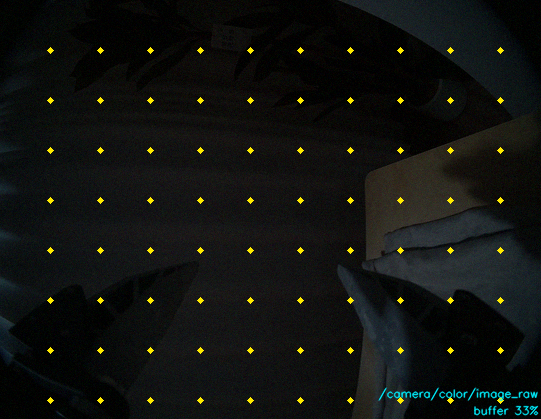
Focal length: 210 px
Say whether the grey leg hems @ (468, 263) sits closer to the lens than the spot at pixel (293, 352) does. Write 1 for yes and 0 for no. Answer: 1
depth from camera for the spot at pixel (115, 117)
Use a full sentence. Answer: The camera depth at the spot at pixel (115, 117) is 72.0 centimeters.
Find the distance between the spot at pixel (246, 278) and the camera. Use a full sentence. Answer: From where the picture was taken, the spot at pixel (246, 278) is about 79.6 centimeters away.
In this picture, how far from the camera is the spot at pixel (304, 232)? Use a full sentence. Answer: In camera coordinates, the spot at pixel (304, 232) has a depth of 86.7 centimeters.
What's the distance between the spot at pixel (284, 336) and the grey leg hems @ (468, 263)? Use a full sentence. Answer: A straight line from the spot at pixel (284, 336) to the grey leg hems @ (468, 263) would be 82.4 centimeters long.
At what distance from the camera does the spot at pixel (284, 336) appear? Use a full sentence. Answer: The image puts the spot at pixel (284, 336) at a depth of 82.2 centimeters.
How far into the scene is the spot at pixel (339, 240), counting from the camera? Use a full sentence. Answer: From where the picture was taken, the spot at pixel (339, 240) is about 90.6 centimeters away.
